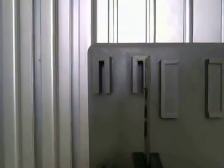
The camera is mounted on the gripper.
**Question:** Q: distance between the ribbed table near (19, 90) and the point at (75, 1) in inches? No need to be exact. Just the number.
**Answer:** 4

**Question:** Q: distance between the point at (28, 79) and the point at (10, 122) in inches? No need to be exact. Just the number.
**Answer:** 2

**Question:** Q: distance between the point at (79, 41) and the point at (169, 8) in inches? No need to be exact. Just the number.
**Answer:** 4

